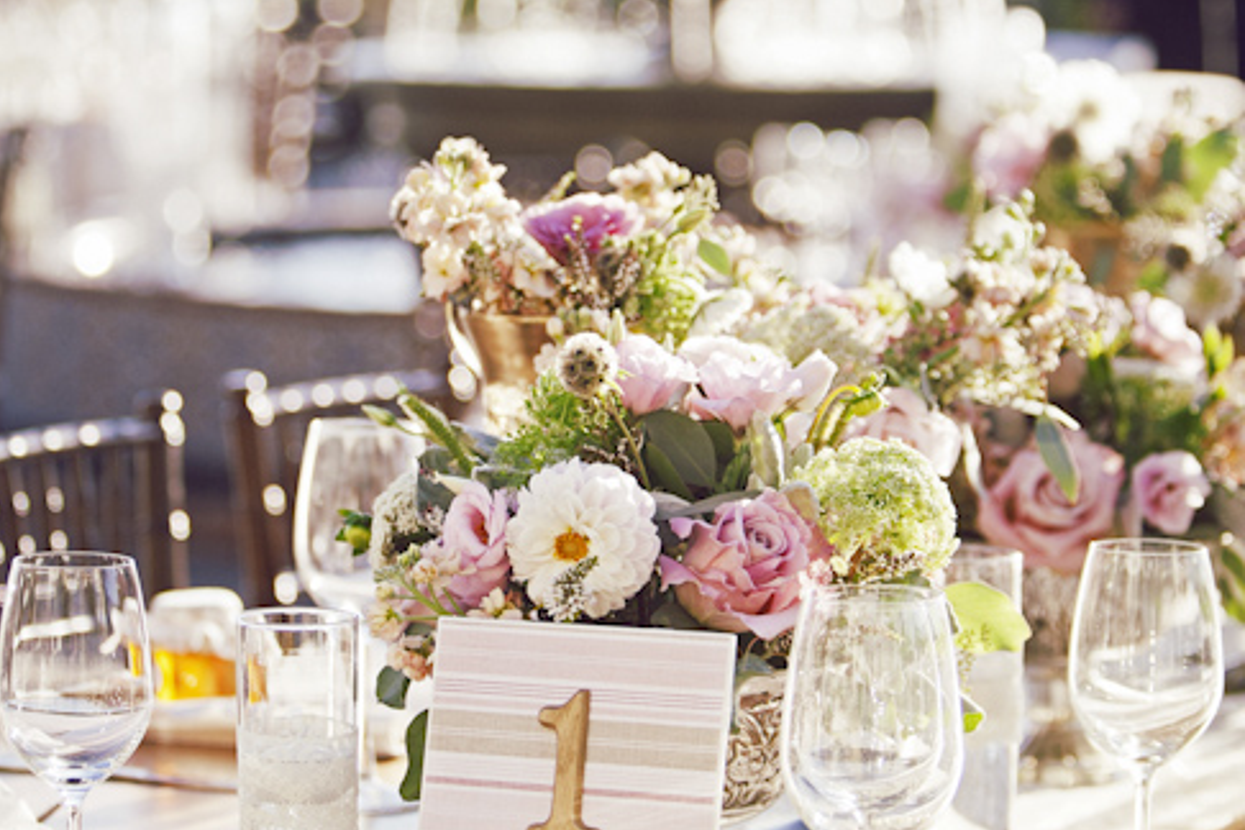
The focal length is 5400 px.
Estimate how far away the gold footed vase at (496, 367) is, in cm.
287.5
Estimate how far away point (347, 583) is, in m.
3.105
